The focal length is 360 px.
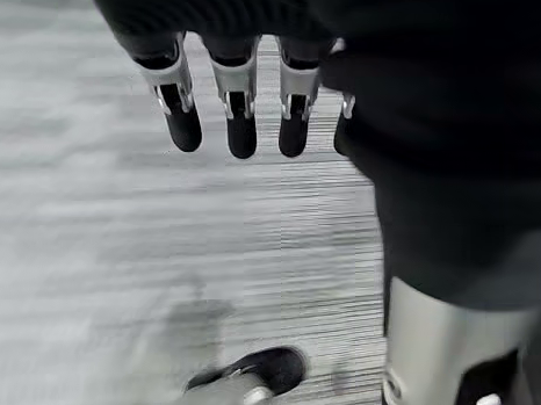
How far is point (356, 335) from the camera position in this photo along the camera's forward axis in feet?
1.855

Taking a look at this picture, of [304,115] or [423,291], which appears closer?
[423,291]

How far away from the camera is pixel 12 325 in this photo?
543 mm

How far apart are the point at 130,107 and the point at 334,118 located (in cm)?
38.4

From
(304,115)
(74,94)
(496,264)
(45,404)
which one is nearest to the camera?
(496,264)

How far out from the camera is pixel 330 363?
1.789 feet

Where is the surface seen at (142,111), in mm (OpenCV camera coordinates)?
(-235, -165, 698)

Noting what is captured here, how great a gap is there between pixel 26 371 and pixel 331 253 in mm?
485

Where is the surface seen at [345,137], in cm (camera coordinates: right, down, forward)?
(1.5, -1.3, 7.2)

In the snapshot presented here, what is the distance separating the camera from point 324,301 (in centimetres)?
58.3

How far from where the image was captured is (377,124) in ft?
0.208

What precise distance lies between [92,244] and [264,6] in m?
0.615

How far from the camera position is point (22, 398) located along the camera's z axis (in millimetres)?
508

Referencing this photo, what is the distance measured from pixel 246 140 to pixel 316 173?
502 millimetres

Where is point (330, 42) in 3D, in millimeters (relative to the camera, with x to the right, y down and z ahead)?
(12, -31, 74)

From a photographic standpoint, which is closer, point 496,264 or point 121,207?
point 496,264

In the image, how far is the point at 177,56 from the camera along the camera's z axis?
0.374ft

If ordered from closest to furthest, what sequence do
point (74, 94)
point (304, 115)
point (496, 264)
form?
point (496, 264) → point (304, 115) → point (74, 94)

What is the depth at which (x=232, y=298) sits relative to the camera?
57.5cm

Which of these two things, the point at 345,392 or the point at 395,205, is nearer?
the point at 395,205

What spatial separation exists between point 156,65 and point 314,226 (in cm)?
53.9

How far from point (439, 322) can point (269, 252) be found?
53.8 centimetres

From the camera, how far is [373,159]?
6.7 cm
